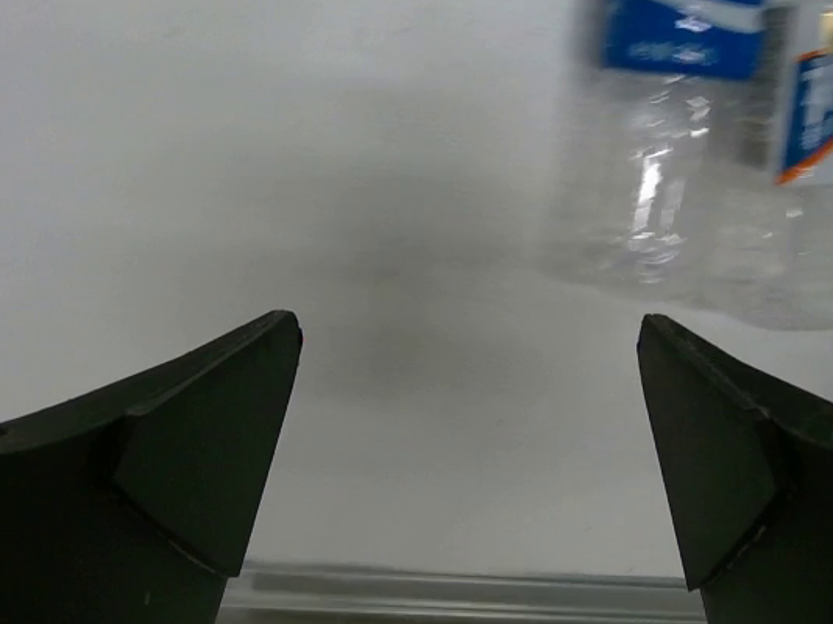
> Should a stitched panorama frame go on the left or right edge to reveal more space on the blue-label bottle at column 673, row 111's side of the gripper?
right
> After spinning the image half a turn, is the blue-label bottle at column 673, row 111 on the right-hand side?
no
